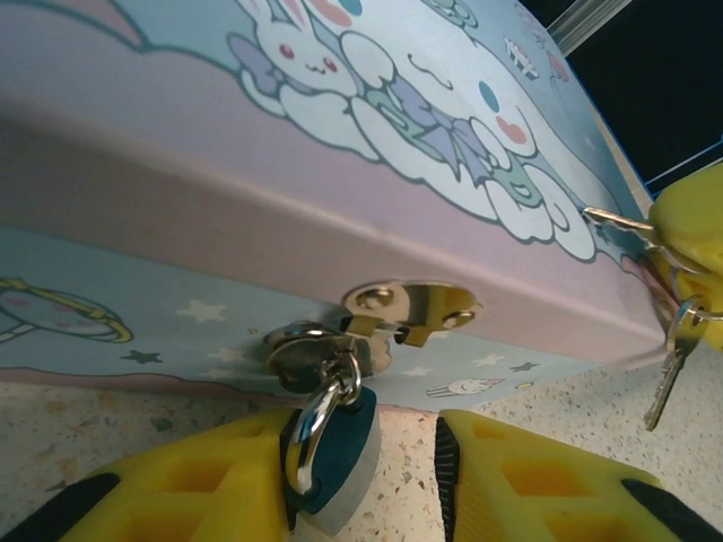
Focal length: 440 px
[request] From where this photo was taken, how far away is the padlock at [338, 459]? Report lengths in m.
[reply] 0.077 metres or so.
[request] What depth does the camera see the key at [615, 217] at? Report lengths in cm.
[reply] Roughly 9.0 centimetres from the viewpoint.
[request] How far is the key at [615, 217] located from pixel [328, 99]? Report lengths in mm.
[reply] roughly 69 millimetres
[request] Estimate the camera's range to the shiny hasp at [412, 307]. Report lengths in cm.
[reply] Approximately 5.9 centimetres.
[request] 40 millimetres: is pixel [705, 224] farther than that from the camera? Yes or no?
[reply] Yes
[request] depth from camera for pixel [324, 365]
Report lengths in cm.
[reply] Maybe 7.4 centimetres.
